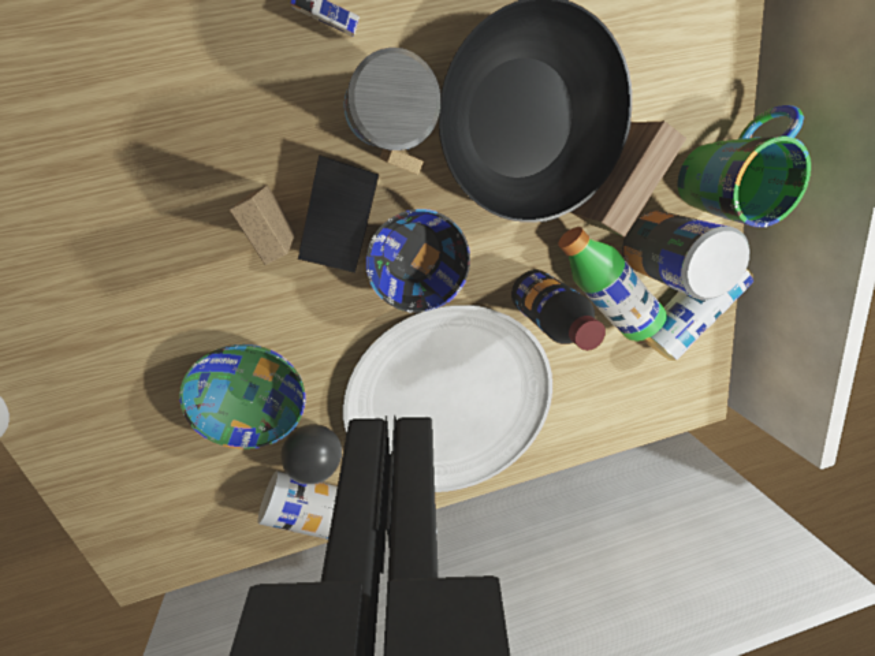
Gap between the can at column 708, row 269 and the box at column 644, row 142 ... 4.4 cm
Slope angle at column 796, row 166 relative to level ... 89 degrees
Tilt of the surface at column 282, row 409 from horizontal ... 39 degrees
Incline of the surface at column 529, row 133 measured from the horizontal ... 0 degrees
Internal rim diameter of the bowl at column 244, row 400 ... 11.7 cm
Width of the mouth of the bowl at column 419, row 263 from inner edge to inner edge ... 9.8 cm
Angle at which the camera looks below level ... 65 degrees
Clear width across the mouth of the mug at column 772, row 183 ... 7.8 cm
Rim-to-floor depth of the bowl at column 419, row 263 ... 4.7 cm
